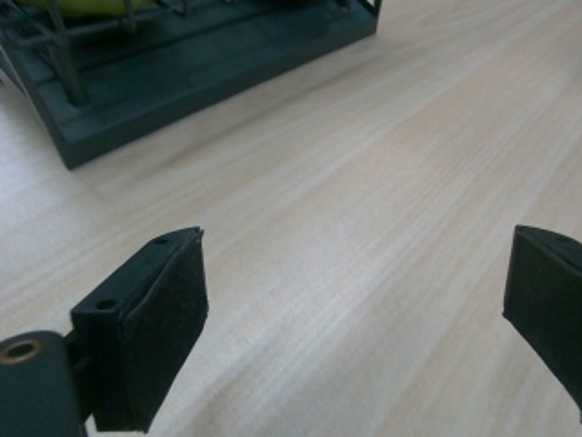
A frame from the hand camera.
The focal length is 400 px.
Need depth of the basket at (168, 73) from the camera. [inches] A rough figure will do. 8 inches
Which is closer to the camera if you compare the spot at pixel (257, 40) and the spot at pixel (255, 310)? the spot at pixel (255, 310)
The spot at pixel (233, 77) is how far from the camera in inches? A rough figure will do. 8 inches
If I'm looking through this camera, how far away is the spot at pixel (217, 81) in inches? A rough figure will do. 8 inches
Give me the depth of the spot at pixel (91, 186). [inches] A rough figure will do. 7 inches
Let me know the depth of the spot at pixel (6, 188). [inches] A rough figure will do. 7 inches
